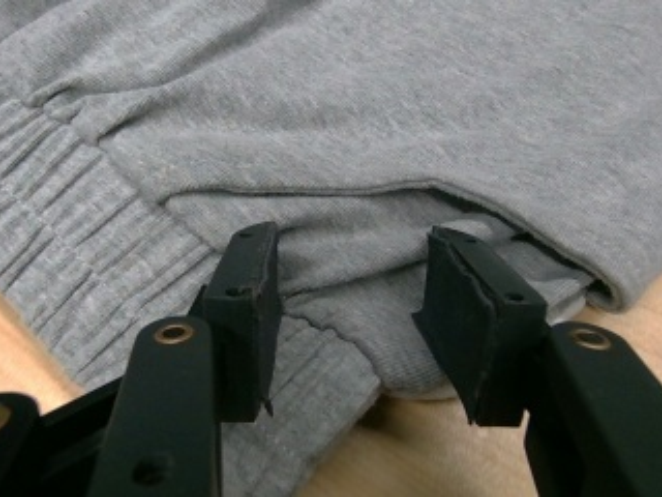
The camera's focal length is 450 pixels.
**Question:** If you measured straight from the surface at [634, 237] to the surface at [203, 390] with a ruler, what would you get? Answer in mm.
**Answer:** 99

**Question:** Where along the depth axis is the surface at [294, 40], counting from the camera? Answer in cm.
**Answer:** 14.9

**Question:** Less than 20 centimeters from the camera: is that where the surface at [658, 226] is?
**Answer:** Yes.

